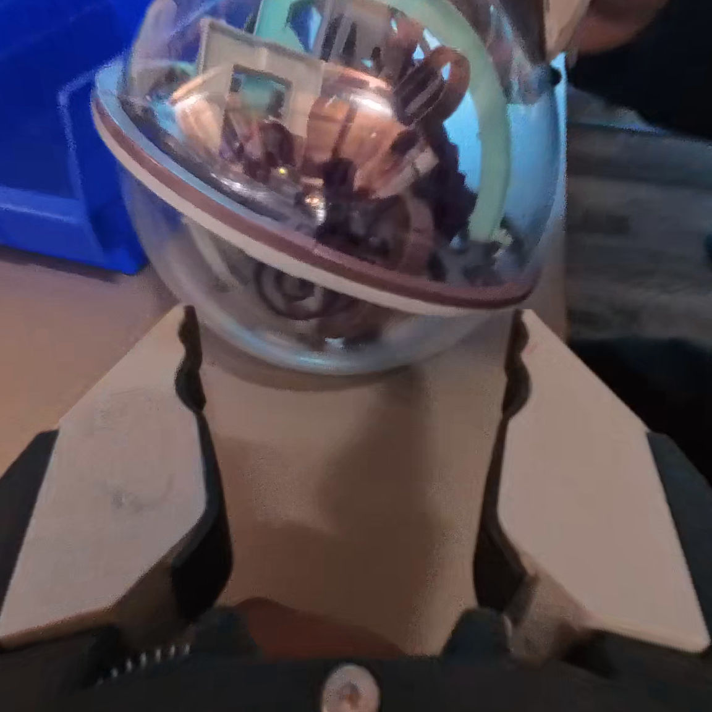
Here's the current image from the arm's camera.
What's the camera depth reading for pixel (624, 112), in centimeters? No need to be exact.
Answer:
193 cm
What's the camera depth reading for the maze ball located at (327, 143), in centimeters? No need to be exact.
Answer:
13 cm
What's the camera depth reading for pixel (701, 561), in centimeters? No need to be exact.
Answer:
7 cm
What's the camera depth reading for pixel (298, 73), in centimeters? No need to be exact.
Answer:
13 cm
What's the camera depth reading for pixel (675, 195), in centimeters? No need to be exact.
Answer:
159 cm
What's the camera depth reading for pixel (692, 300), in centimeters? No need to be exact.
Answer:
130 cm
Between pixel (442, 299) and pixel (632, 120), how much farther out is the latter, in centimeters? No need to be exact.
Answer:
176 cm
